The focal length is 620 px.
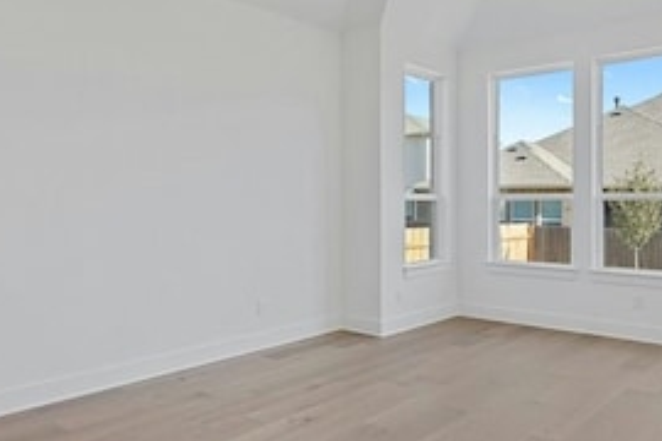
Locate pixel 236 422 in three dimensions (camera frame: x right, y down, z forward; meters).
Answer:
(-0.54, 1.12, 3.46)

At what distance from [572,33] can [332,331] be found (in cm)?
352

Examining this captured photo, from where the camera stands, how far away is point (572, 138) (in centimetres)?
599

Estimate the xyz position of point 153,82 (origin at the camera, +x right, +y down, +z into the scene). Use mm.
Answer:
(-1260, -972, 4221)

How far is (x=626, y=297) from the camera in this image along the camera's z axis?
5711mm

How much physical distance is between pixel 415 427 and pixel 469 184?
11.6 ft

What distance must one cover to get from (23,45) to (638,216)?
5138 millimetres

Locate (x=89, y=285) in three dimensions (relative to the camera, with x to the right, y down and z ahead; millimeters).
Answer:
(-1565, 411, 3878)

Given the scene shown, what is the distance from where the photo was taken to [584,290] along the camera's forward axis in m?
5.92

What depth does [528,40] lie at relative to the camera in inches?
242

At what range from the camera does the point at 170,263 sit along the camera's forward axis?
172 inches

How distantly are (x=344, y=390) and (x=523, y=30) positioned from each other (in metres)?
3.92

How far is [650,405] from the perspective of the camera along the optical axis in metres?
3.90

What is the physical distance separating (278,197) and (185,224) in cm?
99

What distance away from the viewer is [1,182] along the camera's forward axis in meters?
3.42

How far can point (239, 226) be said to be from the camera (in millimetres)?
4882

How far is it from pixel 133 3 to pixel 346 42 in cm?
224

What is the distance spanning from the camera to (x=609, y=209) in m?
5.93
